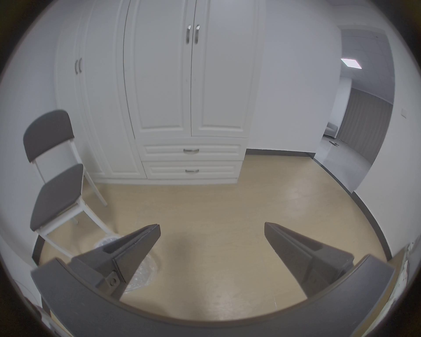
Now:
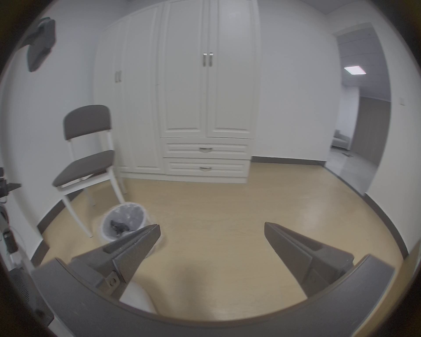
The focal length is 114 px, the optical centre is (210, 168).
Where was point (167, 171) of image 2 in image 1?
[148, 175]
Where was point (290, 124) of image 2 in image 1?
[283, 115]
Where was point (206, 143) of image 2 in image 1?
[192, 144]
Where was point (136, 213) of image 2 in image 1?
hidden
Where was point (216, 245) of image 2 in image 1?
[211, 262]
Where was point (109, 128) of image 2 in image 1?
[72, 136]
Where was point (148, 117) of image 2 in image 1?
[117, 114]
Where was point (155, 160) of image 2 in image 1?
[132, 165]
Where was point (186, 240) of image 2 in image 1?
[179, 260]
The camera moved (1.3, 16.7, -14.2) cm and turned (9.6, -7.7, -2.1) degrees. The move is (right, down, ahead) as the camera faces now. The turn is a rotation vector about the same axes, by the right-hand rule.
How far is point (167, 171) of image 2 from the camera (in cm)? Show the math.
Match in image 1: (148, 175)
Lens distortion: small
With the camera's turn undone = (148, 175) rotated by (-9.6, 7.7, 2.1) degrees = (165, 192)
Shift in y = 192 - 171 = 21 px
Pixels from centre = 192 - 168 = 24 px
Depth = (focal length * move down - pixels from centre * move ahead) / shift = (114 * 16.7 - 24 * (-14.2)) / 21 = (1903.8 - (-340.8)) / 21 = 2244.6 / 21 = 106.9 cm
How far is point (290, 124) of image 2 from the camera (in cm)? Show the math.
Match in image 1: (283, 115)
Lens distortion: too large to triangulate
Depth: about 128.5 cm
